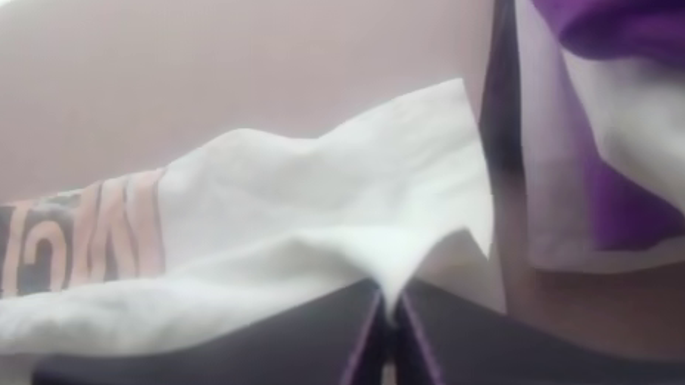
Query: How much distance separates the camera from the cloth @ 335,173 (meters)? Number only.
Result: 0.206
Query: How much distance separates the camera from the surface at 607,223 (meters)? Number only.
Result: 0.137
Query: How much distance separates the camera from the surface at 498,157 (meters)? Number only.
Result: 0.197
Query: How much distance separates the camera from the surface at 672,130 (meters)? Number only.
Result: 0.090
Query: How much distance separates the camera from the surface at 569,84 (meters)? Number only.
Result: 0.156
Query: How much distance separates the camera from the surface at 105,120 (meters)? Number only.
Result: 0.301
